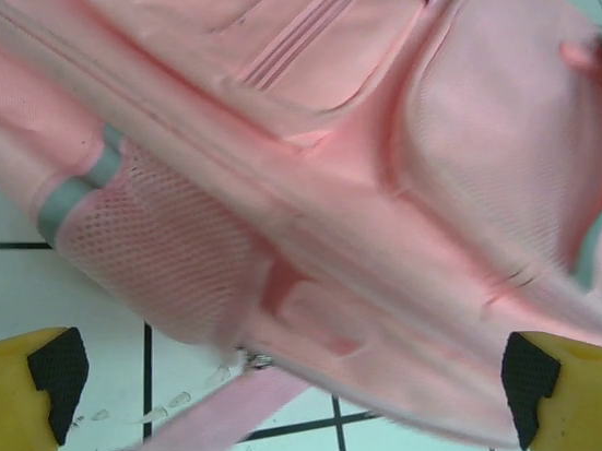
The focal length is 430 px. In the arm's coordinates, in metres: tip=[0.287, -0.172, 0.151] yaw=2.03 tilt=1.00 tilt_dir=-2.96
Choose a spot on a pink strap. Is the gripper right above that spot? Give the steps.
Pink strap: at (224, 416)
Where the gripper would land: (178, 388)
Offset right in the picture: about 0.024 m
Offset up in the picture: about -0.013 m
Picture right, in the arm's axes = (cos(yaw), sin(yaw)) = (cos(2.03), sin(2.03)) = (-0.443, 0.896)
Picture up, in the arm's axes = (-sin(yaw), cos(yaw)) = (-0.896, -0.443)
Move = offset right * picture right + offset up * picture up = 0.024 * (-0.443, 0.896) + (-0.013) * (-0.896, -0.443) = (0.001, 0.027) m
New position = tip + move = (0.287, -0.172) + (0.001, 0.027) = (0.288, -0.145) m
Distance to move = sqrt(0.001^2 + 0.027^2) = 0.027 m
Lined up (within 0.02 m)? 0.027 >= 0.02, so no
